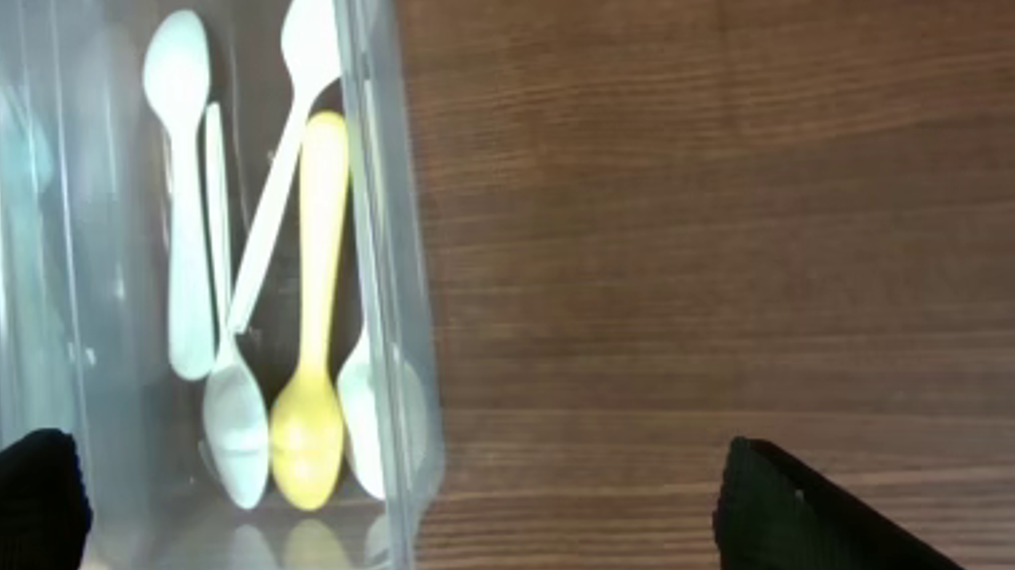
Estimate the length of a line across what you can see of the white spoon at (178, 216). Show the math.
Real size ≈ 15.7 cm
Edge pixels: (175, 14), (182, 378)
Size in the image = √((182 − 175)² + (378 − 14)²) = 364 px
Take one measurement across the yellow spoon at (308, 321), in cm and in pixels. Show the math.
Real size ≈ 15.7 cm
Edge pixels: (305, 509), (312, 119)
Size in the image = √((312 − 305)² + (509 − 119)²) = 390 px
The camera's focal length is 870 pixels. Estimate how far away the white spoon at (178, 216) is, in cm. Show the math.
Distance from the camera = focal length × real size ÷ size in the image = 870 × 15.7 ÷ 364 = 37.5 cm
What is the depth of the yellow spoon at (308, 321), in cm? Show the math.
Distance from the camera = focal length × real size ÷ size in the image = 870 × 15.7 ÷ 390 = 35.0 cm
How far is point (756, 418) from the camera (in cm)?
31.5
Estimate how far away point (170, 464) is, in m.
0.367
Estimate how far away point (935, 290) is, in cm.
30.4
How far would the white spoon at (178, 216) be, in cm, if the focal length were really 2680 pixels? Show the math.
Distance from the camera = focal length × real size ÷ size in the image = 2680 × 15.7 ÷ 364 = 115.6 cm
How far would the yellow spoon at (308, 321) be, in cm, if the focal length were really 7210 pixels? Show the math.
Distance from the camera = focal length × real size ÷ size in the image = 7210 × 15.7 ÷ 390 = 290.2 cm
